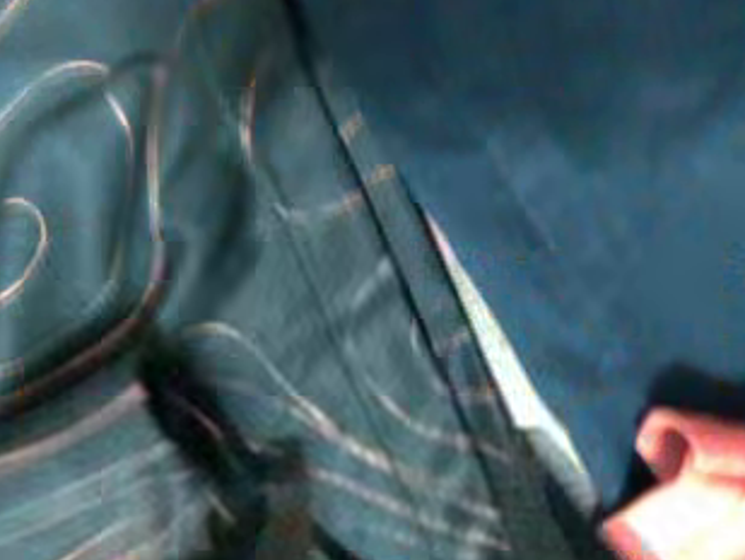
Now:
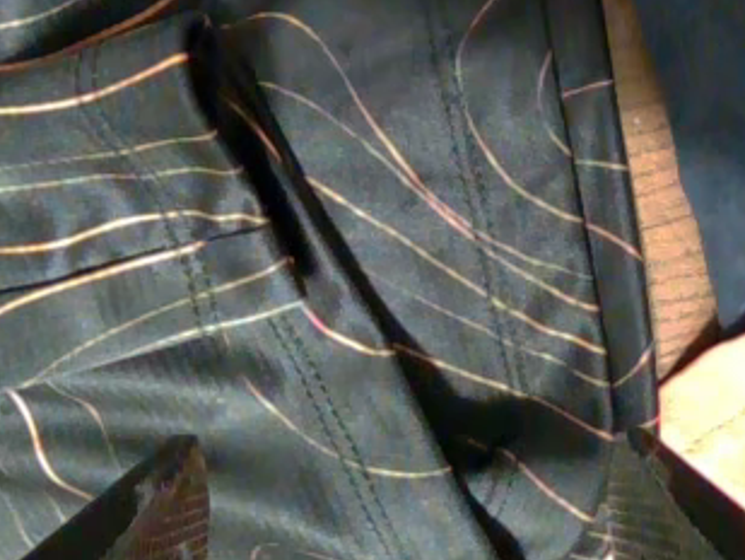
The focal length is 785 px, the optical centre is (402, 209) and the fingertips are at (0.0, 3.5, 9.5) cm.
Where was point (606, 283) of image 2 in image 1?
[501, 491]
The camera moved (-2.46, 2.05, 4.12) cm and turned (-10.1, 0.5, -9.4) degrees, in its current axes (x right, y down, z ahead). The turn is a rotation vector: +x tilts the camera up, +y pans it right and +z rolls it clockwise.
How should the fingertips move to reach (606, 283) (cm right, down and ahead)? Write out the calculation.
Same point in image 1: (501, 491)
Lens distortion: small
Without the rotation = (501, 491) rotated by (10.1, -0.5, 9.4) degrees = (455, 354)
Parallax in x = 455 - 606 = -151 px
Pixels from centre = 455 - 402 = 53 px
Depth = (focal length * move right - pixels from centre * move ahead) / parallax = (785 * (-2.46) - 53 * 4.12) / (-151) = (-1931.1 - 218.36) / (-151) = -2149.46 / (-151) = 14.2 cm
Right of the camera = (x - centre x) * depth / focal length = (606 - 402) * 14.2 / 785 = 3.7 cm
Down from the camera = (y - centre y) * depth / focal length = (283 - 209) * 14.2 / 785 = 1.3 cm
From the fingertips = (right, down, depth) - fingertips = (3.7, 1.3, 14.2) - (0.0, 3.5, 9.5) = (3.7, -2.2, 4.7) cm
Between the fingers? no
